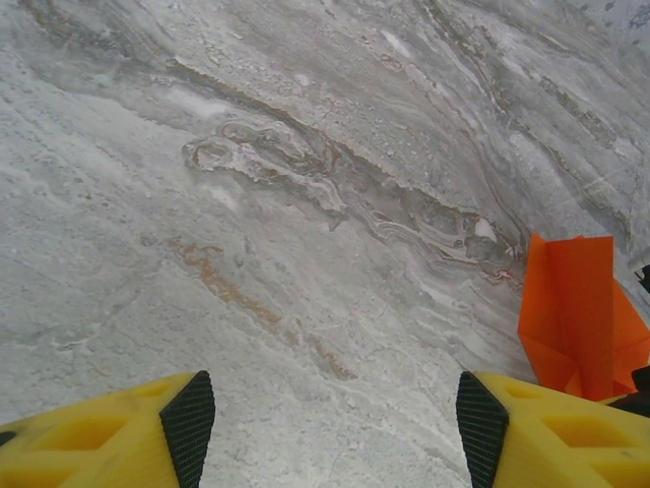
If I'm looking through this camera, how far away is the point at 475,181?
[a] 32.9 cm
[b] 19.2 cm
a
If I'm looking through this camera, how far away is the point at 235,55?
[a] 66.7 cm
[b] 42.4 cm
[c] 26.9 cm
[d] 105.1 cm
c
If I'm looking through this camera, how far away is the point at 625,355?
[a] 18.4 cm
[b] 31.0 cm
b
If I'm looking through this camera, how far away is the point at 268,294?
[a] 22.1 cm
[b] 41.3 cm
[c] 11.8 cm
a
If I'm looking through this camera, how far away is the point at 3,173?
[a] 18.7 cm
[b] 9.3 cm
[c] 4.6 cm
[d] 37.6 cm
a
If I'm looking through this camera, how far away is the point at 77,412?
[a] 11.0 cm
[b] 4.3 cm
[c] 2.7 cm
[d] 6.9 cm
d
